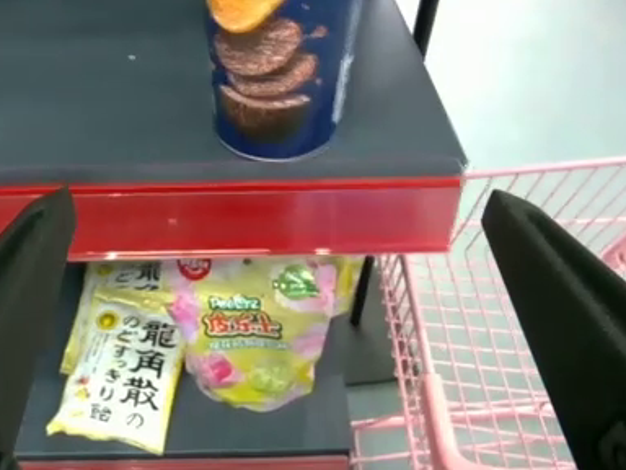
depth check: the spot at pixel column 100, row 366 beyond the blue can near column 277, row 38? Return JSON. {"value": true}
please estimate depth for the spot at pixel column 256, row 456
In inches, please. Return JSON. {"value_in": 23.0}
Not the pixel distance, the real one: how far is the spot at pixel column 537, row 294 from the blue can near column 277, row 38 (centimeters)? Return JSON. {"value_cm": 15.2}
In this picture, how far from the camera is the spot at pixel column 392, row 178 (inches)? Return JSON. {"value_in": 10.9}
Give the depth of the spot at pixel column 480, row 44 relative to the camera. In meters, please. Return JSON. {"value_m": 2.219}
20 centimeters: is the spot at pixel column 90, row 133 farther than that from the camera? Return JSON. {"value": true}
